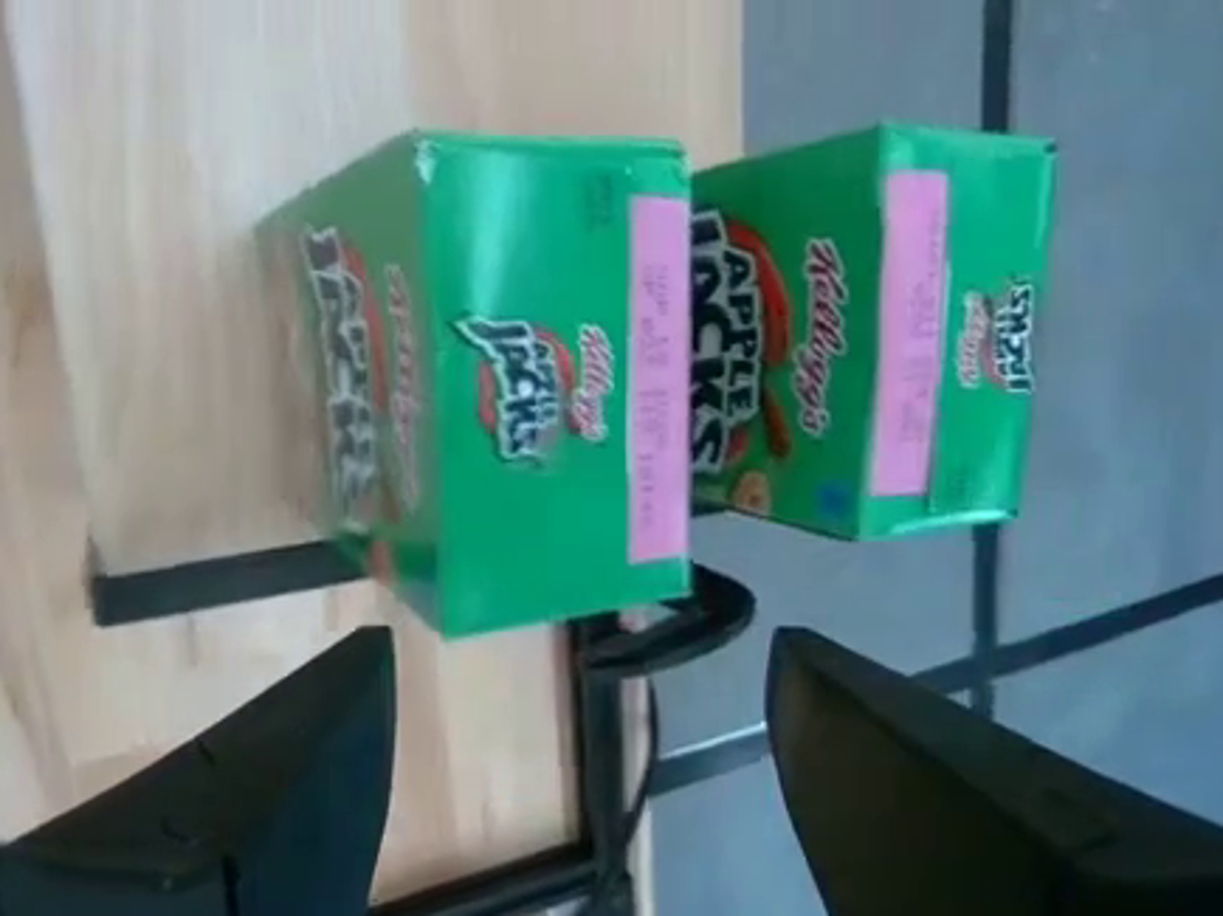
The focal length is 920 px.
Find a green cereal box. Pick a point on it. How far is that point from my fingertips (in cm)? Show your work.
Where the fingertips would meet: at (590, 668), depth ~ 10.9 cm
Green cereal box: at (869, 235), depth ~ 15.3 cm
Ahead = object depth - fingertip depth = 15.3 - 10.9 = 4.4 cm
Right of the fingertips ~ 5.1 cm
Down from the fingertips ~ -6.5 cm
Straight-line distance = sqrt(ahead**2 + right**2 + down**2) = sqrt(4.4**2 + 5.1**2 + (-6.5)**2) = 9.4 cm
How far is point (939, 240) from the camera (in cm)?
15.2
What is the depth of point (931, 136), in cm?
15.0
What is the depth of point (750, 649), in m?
1.609
